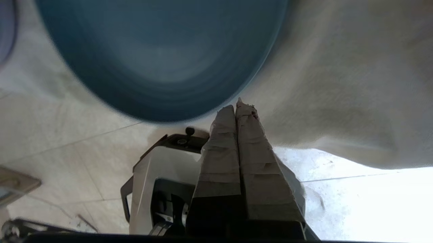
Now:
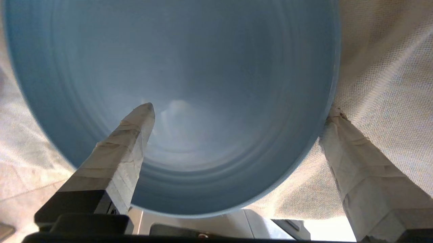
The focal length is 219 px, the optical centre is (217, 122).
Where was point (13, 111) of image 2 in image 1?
[30, 40]
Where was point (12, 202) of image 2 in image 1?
[38, 158]
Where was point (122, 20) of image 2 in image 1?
out of view
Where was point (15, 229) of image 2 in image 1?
[41, 182]
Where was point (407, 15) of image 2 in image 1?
out of view
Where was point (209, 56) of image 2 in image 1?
out of view
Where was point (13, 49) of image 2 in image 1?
out of view
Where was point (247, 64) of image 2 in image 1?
out of view
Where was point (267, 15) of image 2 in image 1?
out of view
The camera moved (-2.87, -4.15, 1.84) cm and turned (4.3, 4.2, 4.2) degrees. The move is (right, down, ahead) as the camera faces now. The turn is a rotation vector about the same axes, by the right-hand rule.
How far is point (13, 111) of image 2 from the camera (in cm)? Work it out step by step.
In image 1: (30, 40)
Lens distortion: small
Without the rotation = (30, 40) rotated by (-4.3, -4.2, -4.2) degrees = (0, 68)
Parallax in y = 68 - 111 = -43 px
Pixels from centre = 68 - 122 = -54 px
Depth = (focal length · move down - pixels from centre · move ahead) / parallax = (219 · (-4.15) - (-54) · 1.84) / (-43) = (-908.85 - (-99.36)) / (-43) = -809.49 / (-43) = 18.8 cm
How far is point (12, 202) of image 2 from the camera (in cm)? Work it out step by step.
In image 1: (38, 158)
Lens distortion: small
Without the rotation = (38, 158) rotated by (-4.3, -4.2, -4.2) degrees = (10, 193)
Parallax in y = 193 - 202 = -9 px, too small to triangulate
Depth ≈ 107.2 cm
